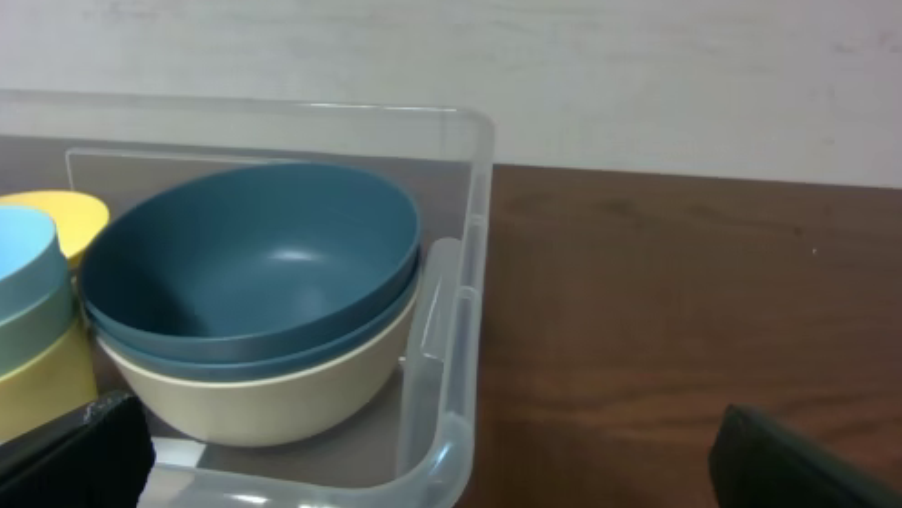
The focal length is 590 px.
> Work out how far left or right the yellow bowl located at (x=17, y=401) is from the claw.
15.8cm left to line up with the yellow bowl located at (x=17, y=401).
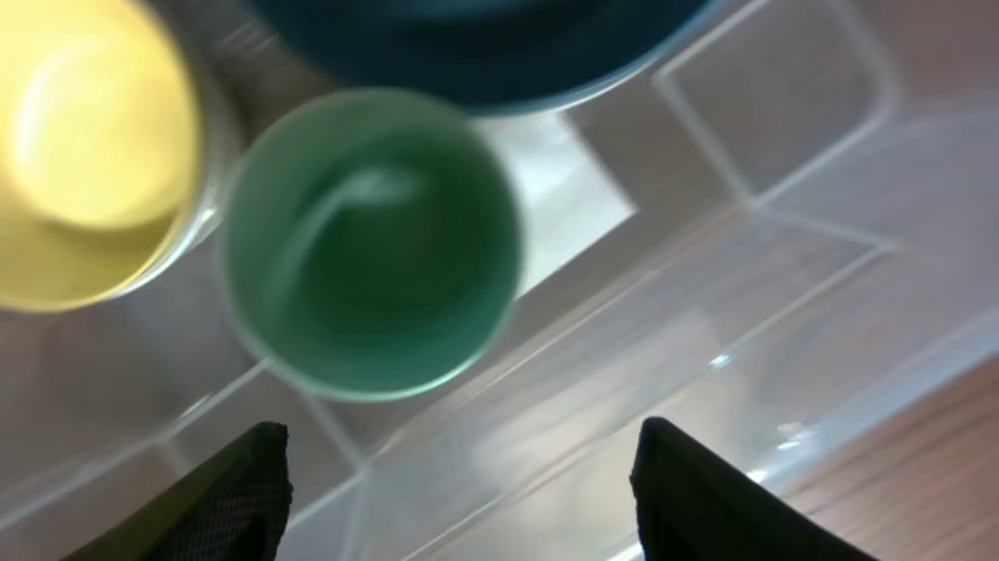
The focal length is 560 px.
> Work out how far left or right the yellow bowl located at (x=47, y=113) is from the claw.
17.1cm left to line up with the yellow bowl located at (x=47, y=113).
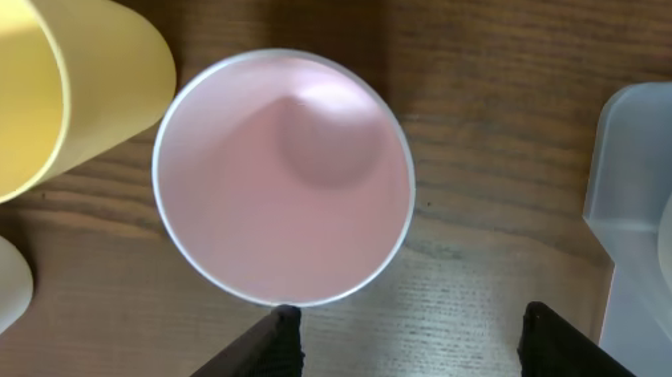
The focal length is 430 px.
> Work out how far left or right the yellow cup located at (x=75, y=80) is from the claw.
9.1cm left to line up with the yellow cup located at (x=75, y=80).
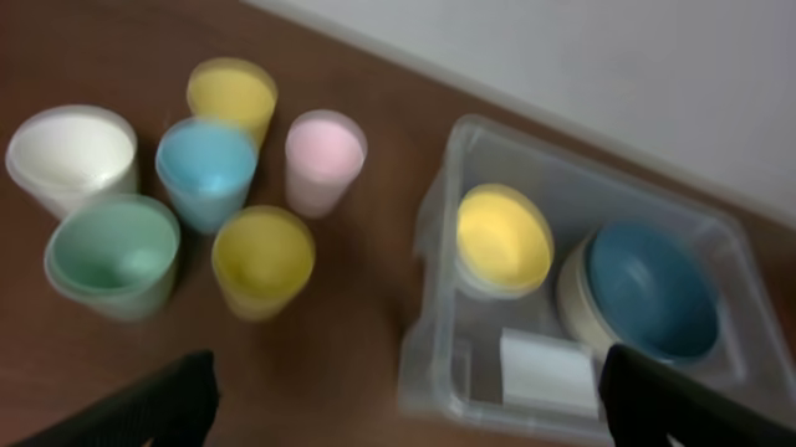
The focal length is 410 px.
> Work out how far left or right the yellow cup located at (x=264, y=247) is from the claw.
12.2cm left to line up with the yellow cup located at (x=264, y=247).
